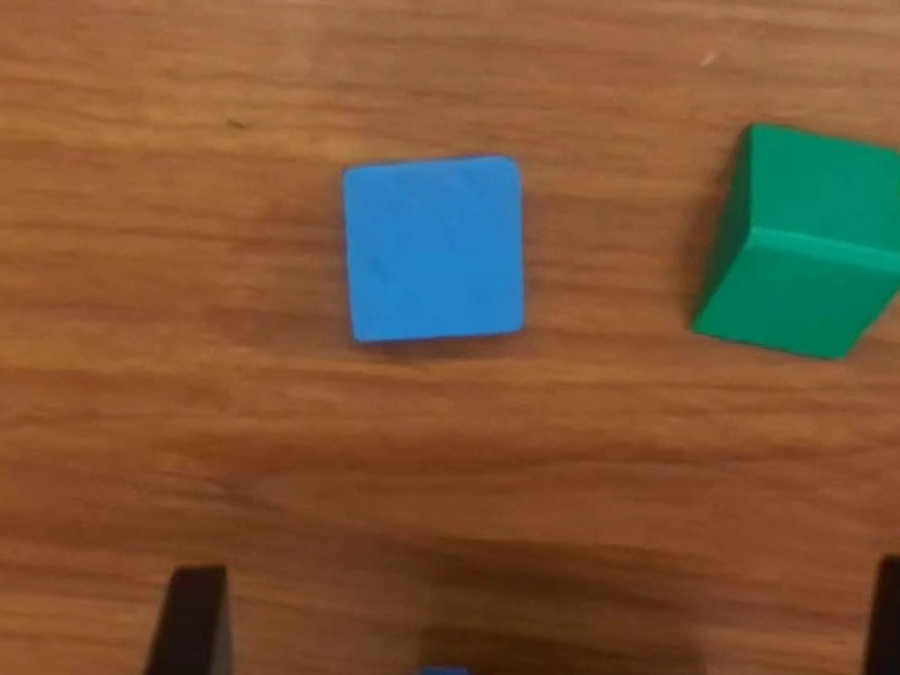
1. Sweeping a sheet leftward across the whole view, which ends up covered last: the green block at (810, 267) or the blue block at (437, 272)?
The blue block.
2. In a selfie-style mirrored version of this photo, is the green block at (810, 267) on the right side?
No.
